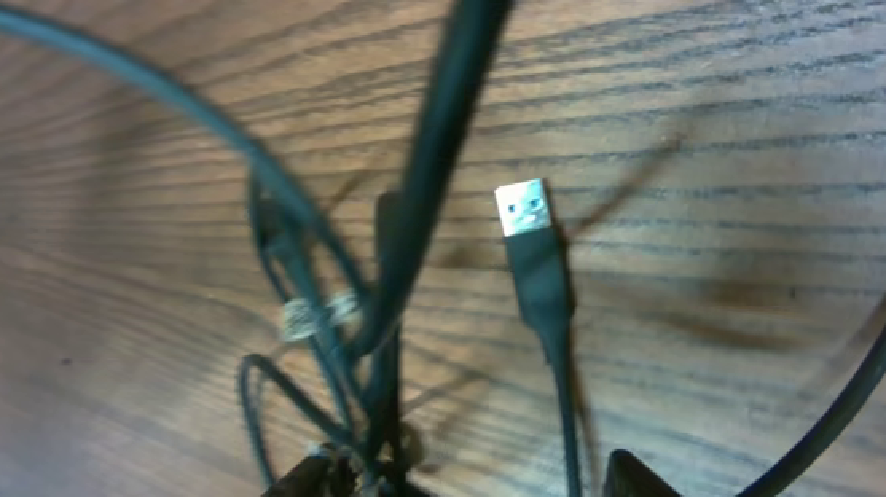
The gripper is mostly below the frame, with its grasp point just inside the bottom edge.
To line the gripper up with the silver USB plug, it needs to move 1.0 cm to the right.
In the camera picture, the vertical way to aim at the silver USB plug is up.
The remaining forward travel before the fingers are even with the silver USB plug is 6.5 cm.
